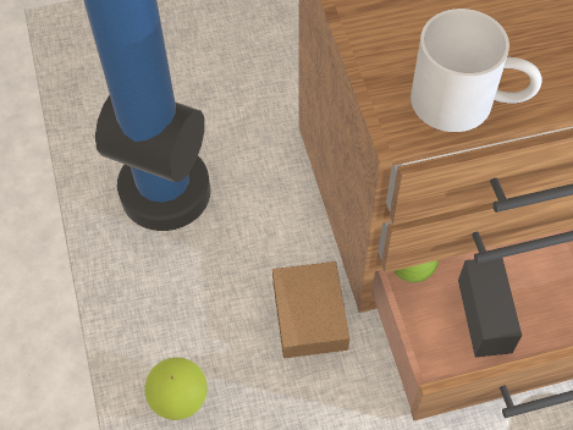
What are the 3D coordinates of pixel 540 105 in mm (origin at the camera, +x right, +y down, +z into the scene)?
(244, -105, 838)

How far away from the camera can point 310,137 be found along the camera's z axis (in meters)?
1.155

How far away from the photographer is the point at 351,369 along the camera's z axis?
3.442ft

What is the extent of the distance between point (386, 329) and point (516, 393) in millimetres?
169

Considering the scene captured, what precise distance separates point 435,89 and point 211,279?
1.464 ft

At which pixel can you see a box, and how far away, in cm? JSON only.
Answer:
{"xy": [310, 309], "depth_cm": 105.0}

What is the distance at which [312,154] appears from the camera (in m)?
1.176

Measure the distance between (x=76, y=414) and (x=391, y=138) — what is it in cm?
139.5

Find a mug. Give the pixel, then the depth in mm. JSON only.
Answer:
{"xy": [464, 53], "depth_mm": 837}

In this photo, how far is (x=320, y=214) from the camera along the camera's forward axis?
3.817ft

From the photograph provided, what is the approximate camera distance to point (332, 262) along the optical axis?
1.084 m

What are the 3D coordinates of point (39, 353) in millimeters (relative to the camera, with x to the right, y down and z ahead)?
(-575, 324, 2059)

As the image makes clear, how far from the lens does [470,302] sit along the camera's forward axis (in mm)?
1033

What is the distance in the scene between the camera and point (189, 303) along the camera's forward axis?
1.098 meters

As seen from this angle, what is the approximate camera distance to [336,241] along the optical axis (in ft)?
3.725

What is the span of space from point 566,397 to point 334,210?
0.357 metres
